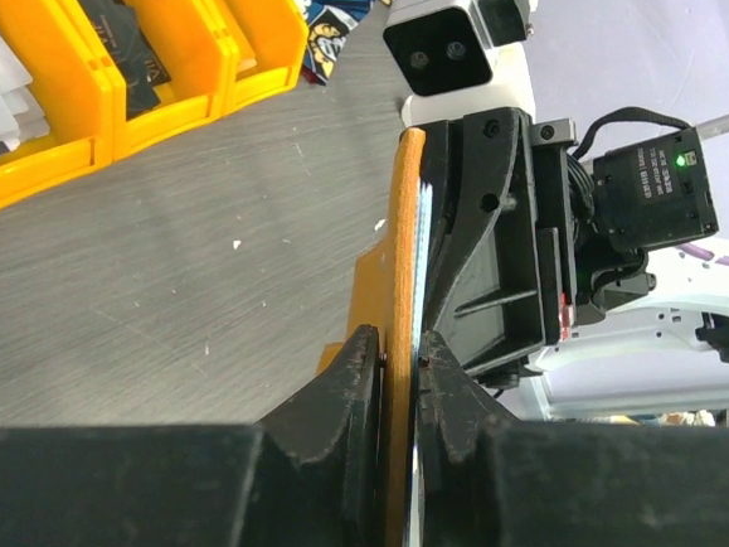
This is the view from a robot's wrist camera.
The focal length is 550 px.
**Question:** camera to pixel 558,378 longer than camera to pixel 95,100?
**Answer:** Yes

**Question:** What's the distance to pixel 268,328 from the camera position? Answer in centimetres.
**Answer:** 53.2

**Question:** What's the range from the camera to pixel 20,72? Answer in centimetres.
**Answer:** 37.5

